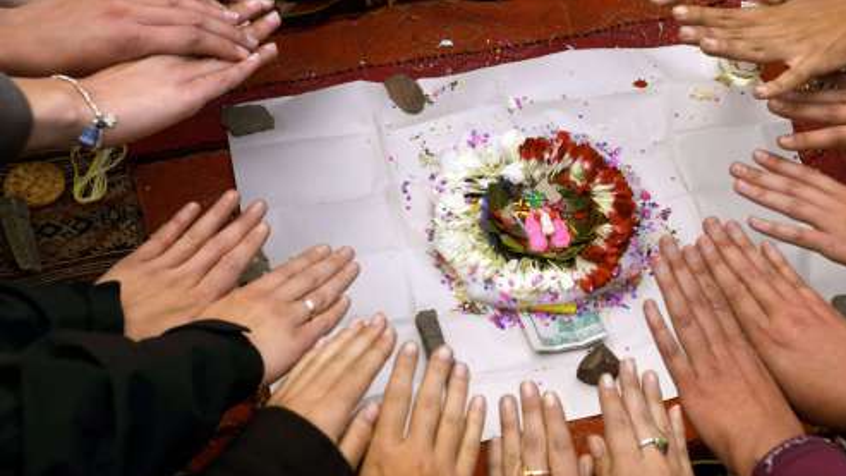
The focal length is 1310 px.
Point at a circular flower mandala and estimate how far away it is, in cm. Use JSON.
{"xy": [532, 220], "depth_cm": 117.1}
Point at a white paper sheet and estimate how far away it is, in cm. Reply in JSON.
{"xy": [575, 93], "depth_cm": 128.7}
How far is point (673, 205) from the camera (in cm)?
122.4
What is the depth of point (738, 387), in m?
1.02
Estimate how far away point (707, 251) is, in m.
1.09
